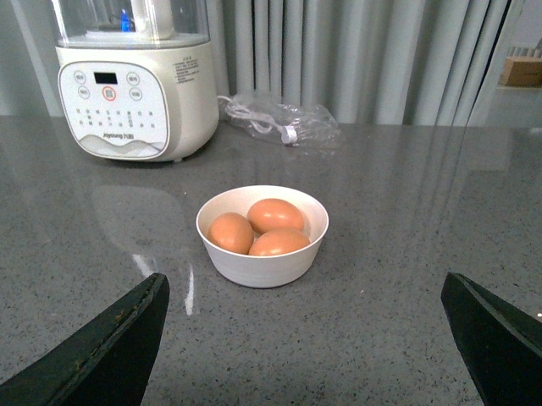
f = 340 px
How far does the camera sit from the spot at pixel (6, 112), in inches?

29.9in.

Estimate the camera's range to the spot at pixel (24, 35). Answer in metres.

0.660m.

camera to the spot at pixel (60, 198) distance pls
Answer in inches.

16.9in.

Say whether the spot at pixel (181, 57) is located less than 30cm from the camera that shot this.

No.

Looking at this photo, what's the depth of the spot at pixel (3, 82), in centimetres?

72.5cm.

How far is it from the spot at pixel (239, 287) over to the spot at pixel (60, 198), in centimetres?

29.0cm.

